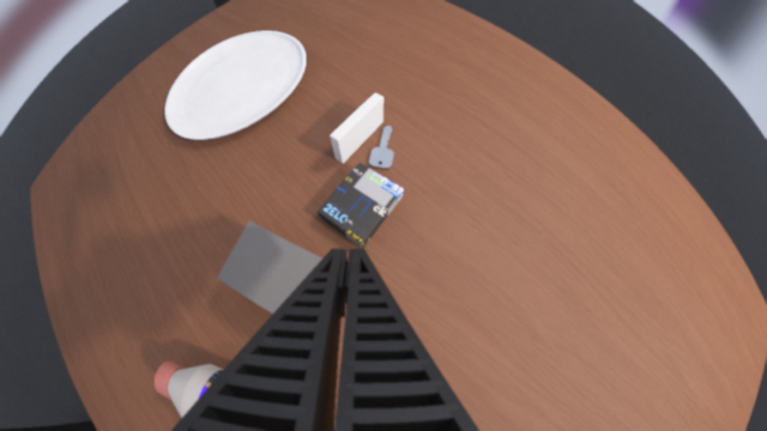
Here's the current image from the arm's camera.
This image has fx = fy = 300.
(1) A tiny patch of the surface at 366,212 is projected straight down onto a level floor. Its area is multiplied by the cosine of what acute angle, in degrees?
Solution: 0°.
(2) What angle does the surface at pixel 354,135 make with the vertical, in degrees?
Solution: 0°.
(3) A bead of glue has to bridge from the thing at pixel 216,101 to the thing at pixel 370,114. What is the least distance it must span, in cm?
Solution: 8.8 centimeters.
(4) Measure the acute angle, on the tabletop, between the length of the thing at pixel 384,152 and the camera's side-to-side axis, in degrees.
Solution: 79°.
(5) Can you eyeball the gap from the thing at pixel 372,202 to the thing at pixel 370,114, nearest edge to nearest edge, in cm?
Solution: 1.8 centimeters.
